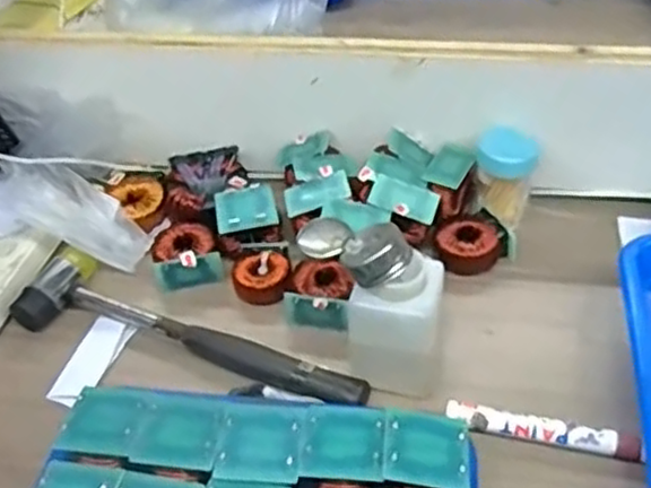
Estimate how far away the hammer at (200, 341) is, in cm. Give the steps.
Edges: (14, 300), (371, 387)
True size across the view ≈ 25.7 cm
Size in pixels = sqrt((371 - 14)^2 + (387 - 300)^2) = 367 px
Focal length ≈ 760 px
Distance from the camera = focal length * true size / size in pixels = 760 * 25.7 / 367 = 53.2 cm
